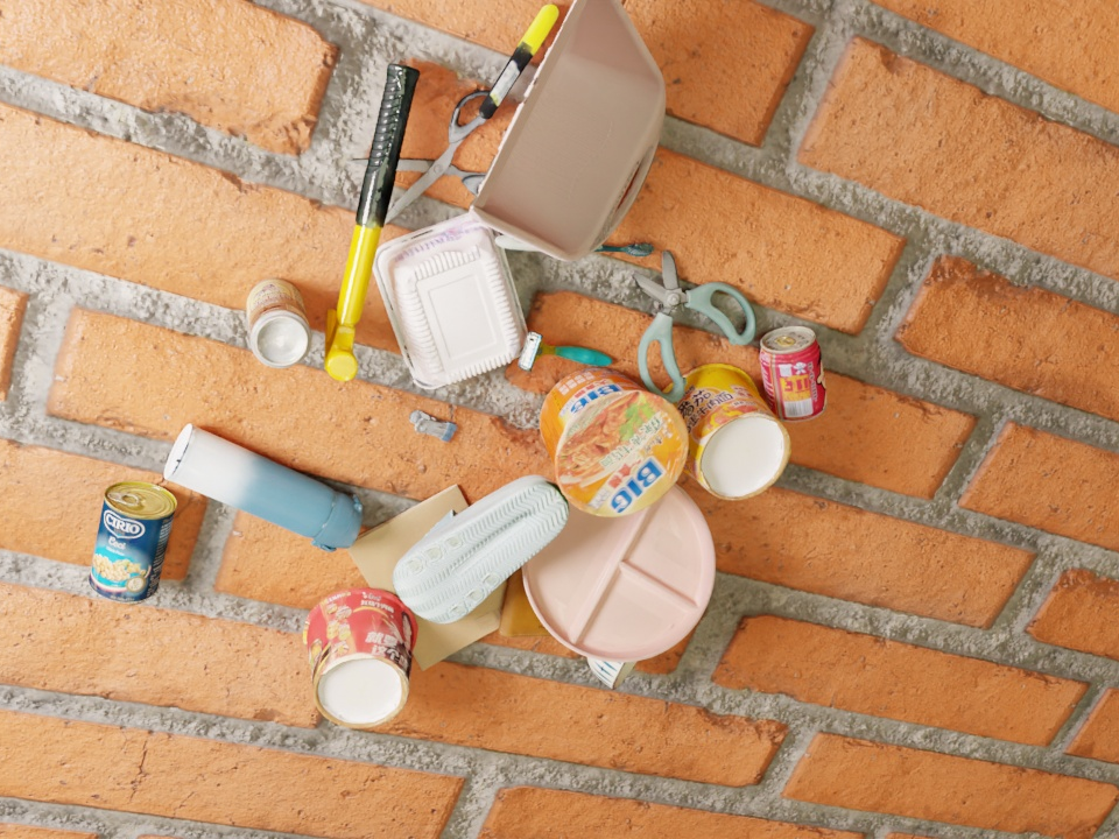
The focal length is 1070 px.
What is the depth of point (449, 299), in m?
1.084
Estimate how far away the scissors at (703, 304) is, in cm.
118.9
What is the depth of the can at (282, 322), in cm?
105.0
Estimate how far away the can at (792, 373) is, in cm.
122.4
